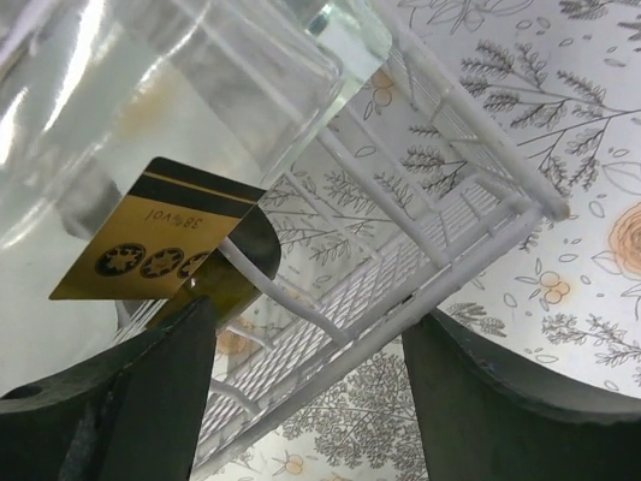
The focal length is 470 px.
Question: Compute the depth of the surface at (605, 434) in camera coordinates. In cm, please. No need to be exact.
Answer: Roughly 5 centimeters.

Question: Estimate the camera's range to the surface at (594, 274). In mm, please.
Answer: 246 millimeters.

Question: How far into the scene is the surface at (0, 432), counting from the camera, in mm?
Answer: Roughly 48 millimeters.

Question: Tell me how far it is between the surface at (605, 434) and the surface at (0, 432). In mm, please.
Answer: 62 millimeters or so.

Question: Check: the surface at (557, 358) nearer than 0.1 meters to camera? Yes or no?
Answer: No.

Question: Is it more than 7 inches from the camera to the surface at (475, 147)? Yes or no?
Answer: Yes.

